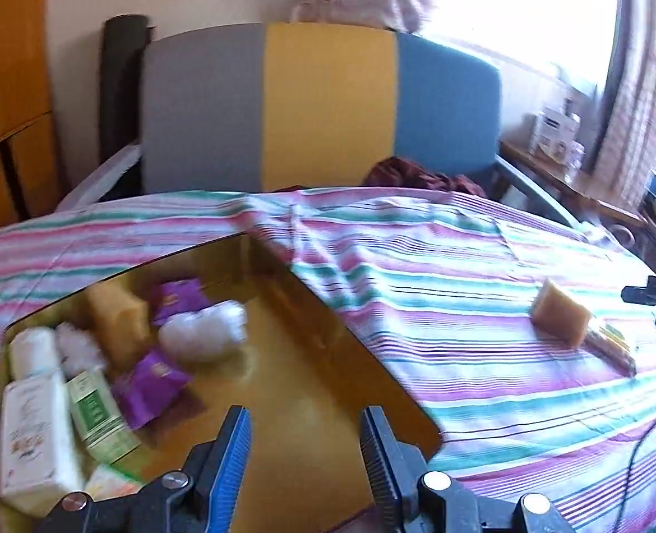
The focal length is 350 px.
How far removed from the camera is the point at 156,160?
93.0 centimetres

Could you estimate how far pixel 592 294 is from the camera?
445mm

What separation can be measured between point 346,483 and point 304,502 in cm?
3.2

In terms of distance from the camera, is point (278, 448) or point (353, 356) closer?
point (278, 448)

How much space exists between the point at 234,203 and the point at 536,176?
110.1 centimetres

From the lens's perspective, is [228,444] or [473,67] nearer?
[228,444]

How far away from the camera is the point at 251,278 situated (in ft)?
1.177

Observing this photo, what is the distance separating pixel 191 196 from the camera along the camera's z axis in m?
0.509

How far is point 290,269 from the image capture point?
29.6 cm

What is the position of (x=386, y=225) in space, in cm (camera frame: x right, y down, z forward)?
(8.3, -5.9, 48.5)

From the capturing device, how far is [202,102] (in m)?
0.878

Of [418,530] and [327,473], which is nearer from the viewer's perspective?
[418,530]

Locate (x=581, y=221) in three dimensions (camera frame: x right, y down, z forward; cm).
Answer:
(83.8, -18.7, 91.3)

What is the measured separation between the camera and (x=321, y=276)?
14.97 inches

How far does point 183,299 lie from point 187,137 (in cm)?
80.2

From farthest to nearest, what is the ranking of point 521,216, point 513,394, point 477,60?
point 477,60, point 521,216, point 513,394

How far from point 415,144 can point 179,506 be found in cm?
106.5

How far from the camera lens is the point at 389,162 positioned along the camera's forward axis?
2.516 feet

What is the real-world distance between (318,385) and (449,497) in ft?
0.687

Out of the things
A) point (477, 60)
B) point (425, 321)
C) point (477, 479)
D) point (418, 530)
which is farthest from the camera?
point (477, 60)

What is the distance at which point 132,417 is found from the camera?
7.73 inches

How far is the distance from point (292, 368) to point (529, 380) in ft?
0.770

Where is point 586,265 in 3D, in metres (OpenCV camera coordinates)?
(0.489, -0.026, 0.521)
